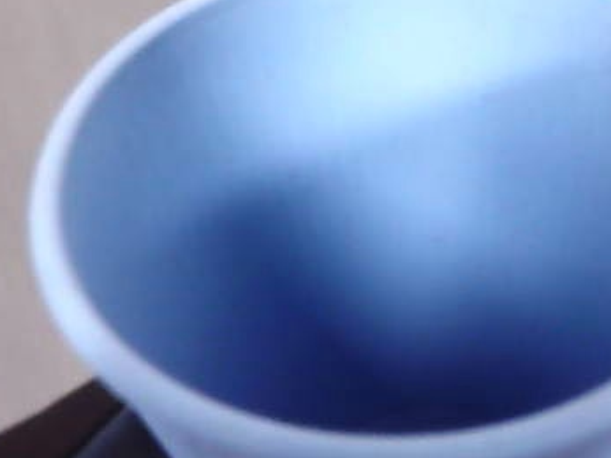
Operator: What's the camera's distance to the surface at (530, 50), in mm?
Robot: About 106 mm from the camera.
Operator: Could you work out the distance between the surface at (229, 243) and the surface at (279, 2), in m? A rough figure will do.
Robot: Somewhere around 0.04 m.
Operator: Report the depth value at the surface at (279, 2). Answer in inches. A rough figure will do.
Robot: About 4 in from the camera.
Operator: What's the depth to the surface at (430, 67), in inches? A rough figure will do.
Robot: That's 5 in.
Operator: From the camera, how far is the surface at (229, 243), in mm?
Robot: 119 mm, roughly.
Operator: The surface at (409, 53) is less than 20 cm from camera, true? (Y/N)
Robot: Y.
